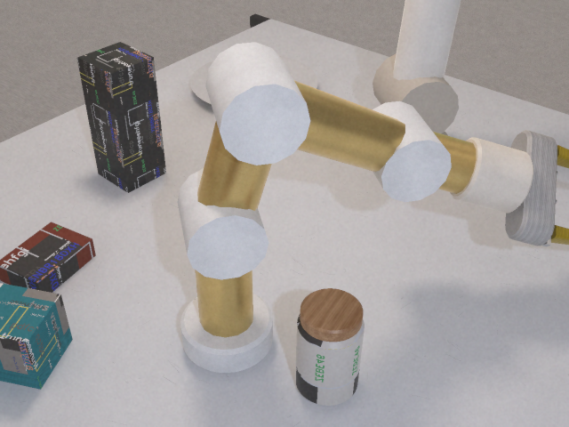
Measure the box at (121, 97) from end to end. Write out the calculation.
True span: about 19.6 cm
Edges: (112, 45), (138, 187)
Apparent span = sqrt((138 - 112)^2 + (187 - 45)^2) = 144 px
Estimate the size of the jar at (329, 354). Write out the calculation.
True span: about 11.6 cm
Edges: (327, 405), (332, 288)
Apparent span = sqrt((332 - 327)^2 + (405 - 288)^2) = 117 px
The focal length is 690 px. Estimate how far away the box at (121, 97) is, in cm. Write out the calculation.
Distance from the camera = focal length * true span / apparent span = 690 * 19.6 / 144 = 93.9 cm
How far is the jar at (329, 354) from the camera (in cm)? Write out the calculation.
Distance from the camera = focal length * true span / apparent span = 690 * 11.6 / 117 = 68.4 cm
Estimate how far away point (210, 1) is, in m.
4.135
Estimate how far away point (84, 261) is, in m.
0.845
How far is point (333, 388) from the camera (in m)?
0.664
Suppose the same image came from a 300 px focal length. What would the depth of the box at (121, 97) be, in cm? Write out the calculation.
Distance from the camera = focal length * true span / apparent span = 300 * 19.6 / 144 = 40.8 cm
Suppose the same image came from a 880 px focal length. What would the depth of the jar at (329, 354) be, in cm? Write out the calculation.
Distance from the camera = focal length * true span / apparent span = 880 * 11.6 / 117 = 87.2 cm
